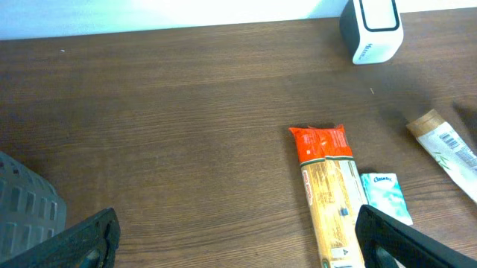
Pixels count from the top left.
The lateral move that lines the hand up with the grey basket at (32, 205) is 22.3 cm left.
The estimated depth of the grey basket from the camera is 25.8 cm.
